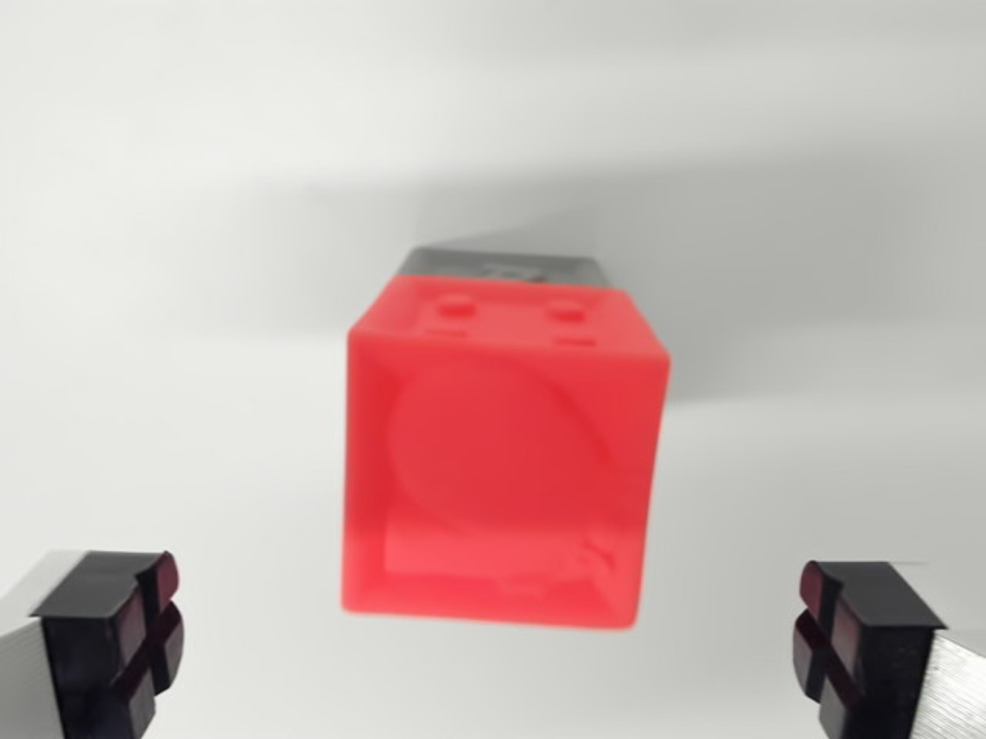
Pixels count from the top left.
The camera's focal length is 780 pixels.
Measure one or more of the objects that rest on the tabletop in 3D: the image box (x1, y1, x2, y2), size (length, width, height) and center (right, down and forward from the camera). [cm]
- red plastic cube: [344, 276, 669, 628], [5.5, 5.4, 10.9], [0.3, 0.5, 19.0] cm

